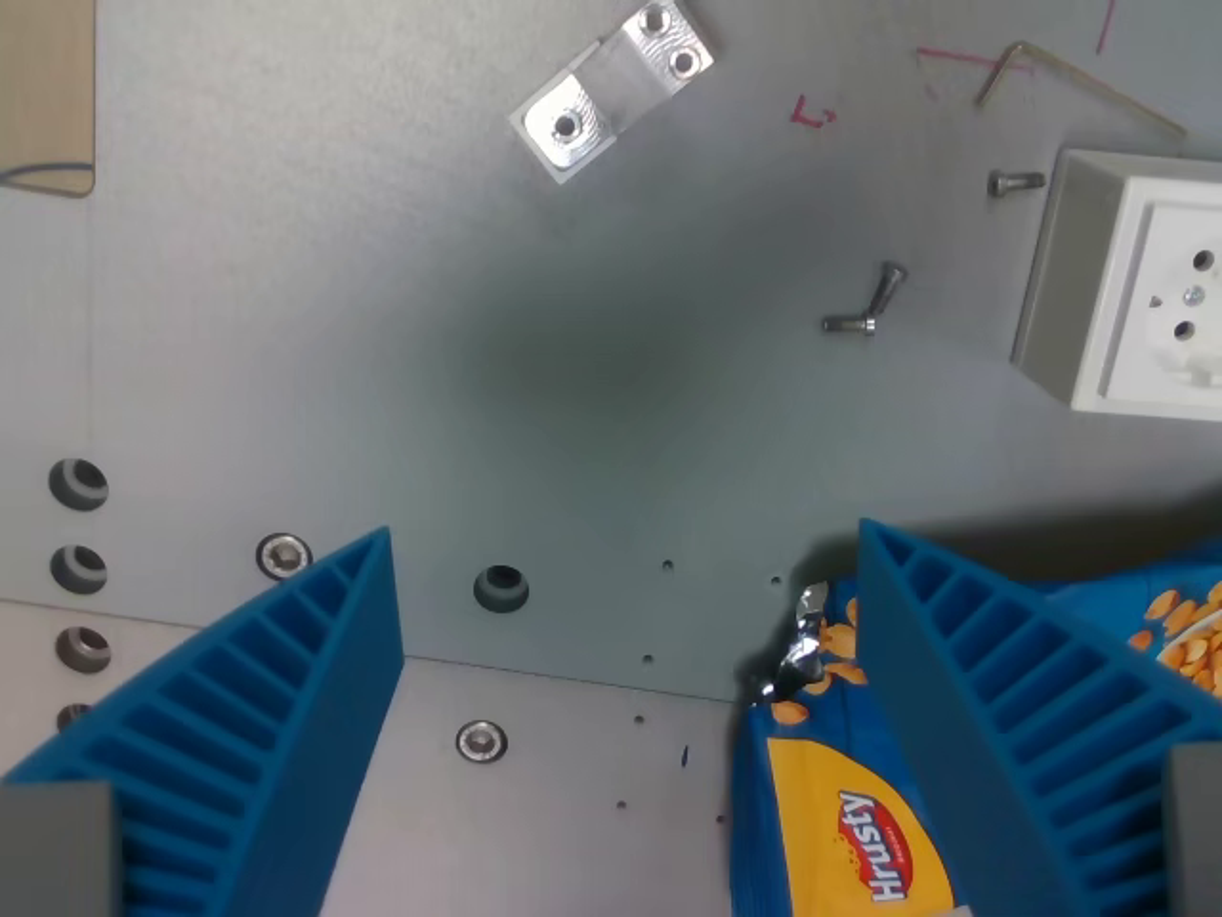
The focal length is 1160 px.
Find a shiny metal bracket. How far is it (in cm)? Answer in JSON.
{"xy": [611, 86], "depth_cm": 27.4}
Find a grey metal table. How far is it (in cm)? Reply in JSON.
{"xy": [611, 383], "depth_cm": 31.8}
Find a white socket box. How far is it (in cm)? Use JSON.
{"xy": [1137, 287], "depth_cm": 26.9}
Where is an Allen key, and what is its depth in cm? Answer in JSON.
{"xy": [1081, 75], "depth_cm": 28.9}
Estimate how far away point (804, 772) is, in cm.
34.1
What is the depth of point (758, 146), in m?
0.294
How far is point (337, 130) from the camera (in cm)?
29.0
